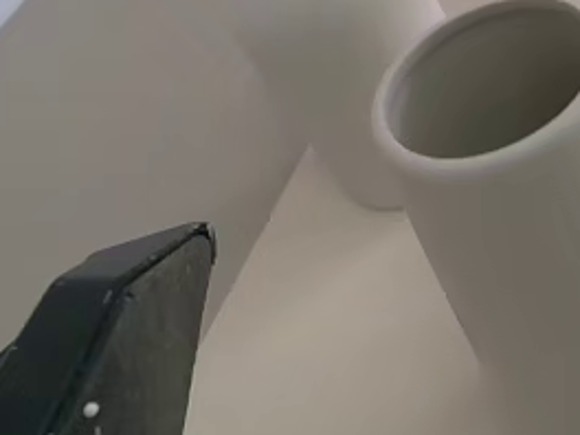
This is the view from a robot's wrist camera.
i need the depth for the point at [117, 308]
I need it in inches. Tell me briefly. In this image, the depth of the point at [117, 308] is roughly 3.1 inches.
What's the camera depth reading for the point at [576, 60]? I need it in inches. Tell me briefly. The camera sees the point at [576, 60] at a depth of 7.3 inches.
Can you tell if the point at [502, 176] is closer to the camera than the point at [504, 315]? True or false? true
